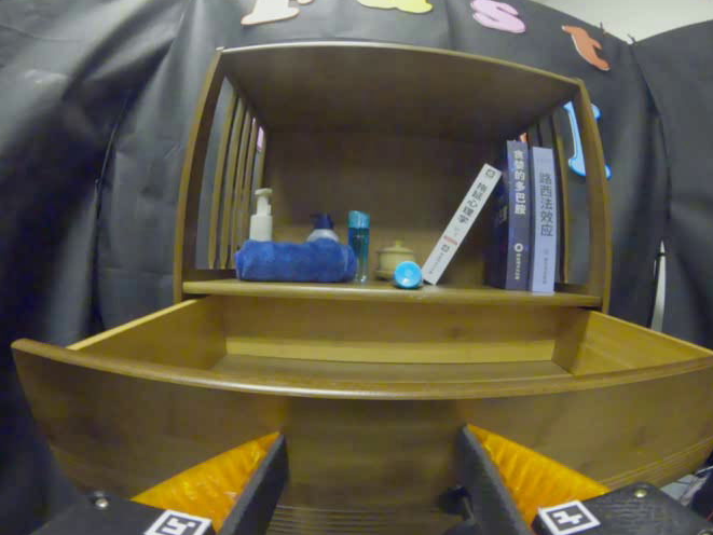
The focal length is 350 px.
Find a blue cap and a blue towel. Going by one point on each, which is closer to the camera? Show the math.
Blue cap: at (407, 275), depth: about 41.1 cm
Blue towel: at (272, 262), depth: about 46.1 cm
Depths: 41.1 < 46.1
Answer: blue cap
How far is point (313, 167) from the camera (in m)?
0.697
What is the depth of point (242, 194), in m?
0.578
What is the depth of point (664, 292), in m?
0.897
